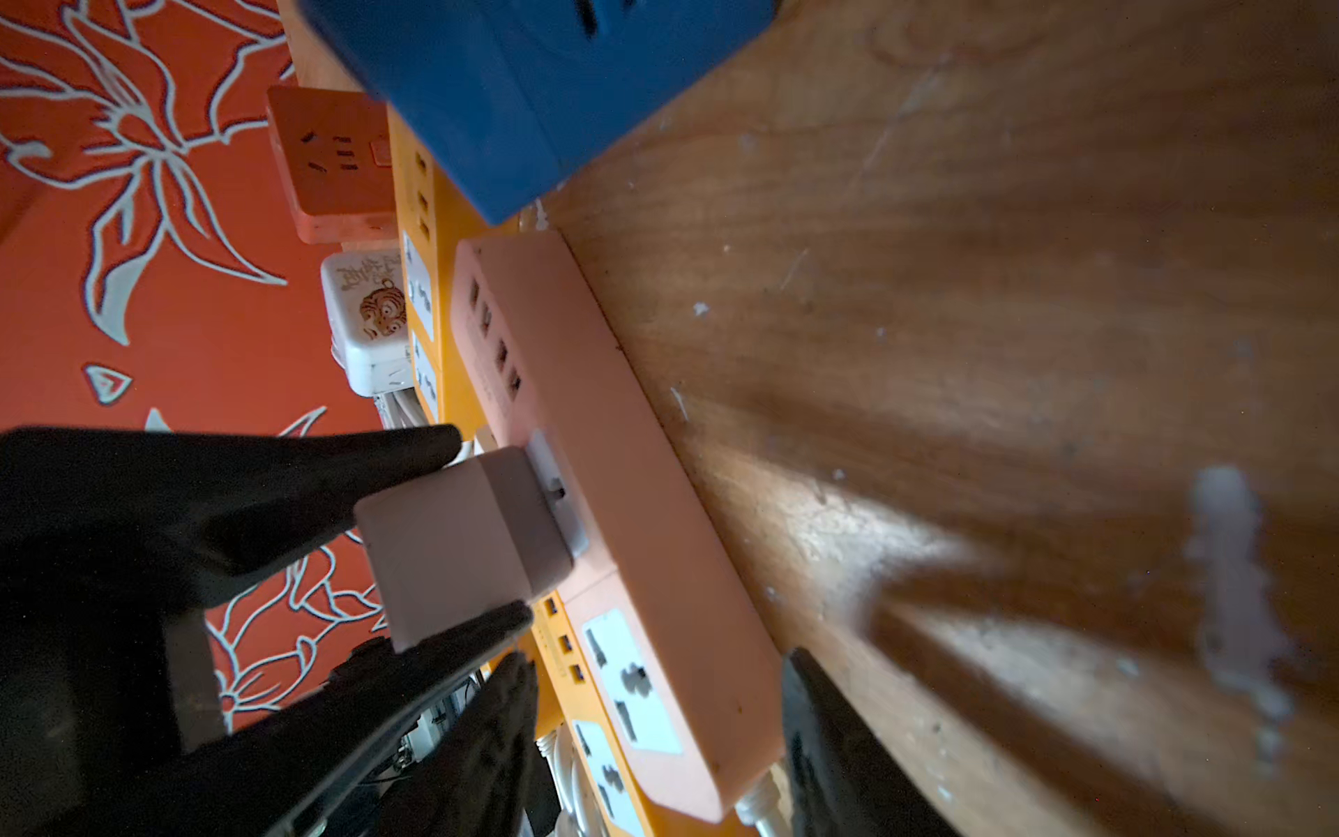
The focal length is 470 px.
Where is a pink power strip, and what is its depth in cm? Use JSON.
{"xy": [667, 626], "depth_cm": 11.0}
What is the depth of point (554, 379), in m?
0.13
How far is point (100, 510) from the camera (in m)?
0.08
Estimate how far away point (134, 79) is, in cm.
49.8
